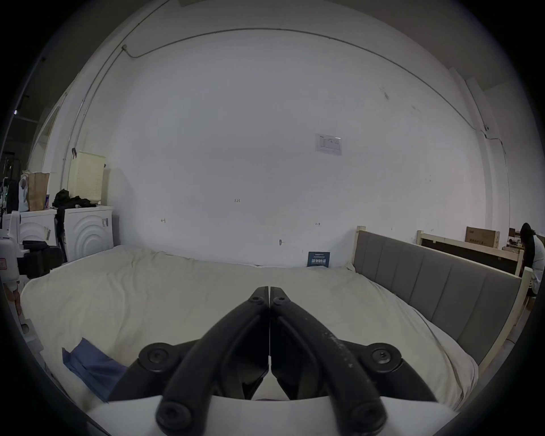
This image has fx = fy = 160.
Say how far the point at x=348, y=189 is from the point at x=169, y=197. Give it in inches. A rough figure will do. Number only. 57
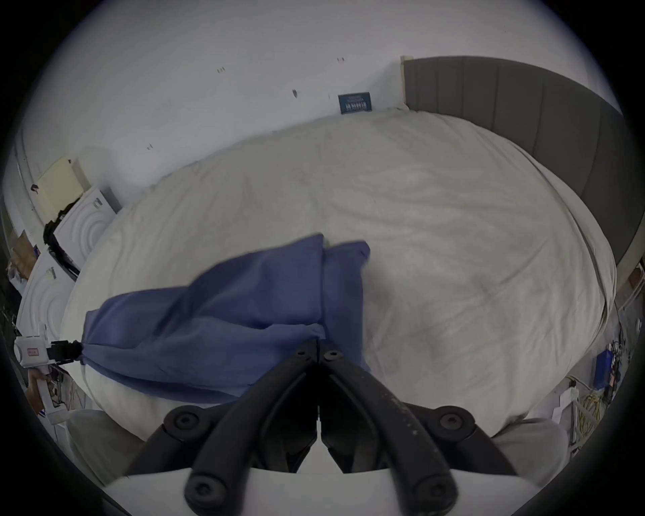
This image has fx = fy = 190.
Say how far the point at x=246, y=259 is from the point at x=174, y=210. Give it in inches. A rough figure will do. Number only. 15
